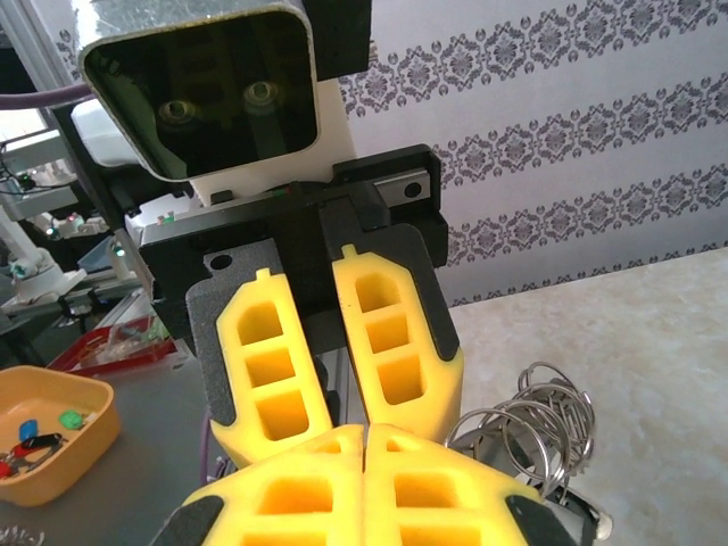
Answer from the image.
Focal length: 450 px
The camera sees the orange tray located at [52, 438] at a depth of 61.4 cm.
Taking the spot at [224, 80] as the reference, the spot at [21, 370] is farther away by 57.2 cm.
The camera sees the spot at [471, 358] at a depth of 58.6 cm.
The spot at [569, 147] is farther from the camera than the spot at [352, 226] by 53.3 cm.
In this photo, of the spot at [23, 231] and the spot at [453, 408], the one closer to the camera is the spot at [453, 408].
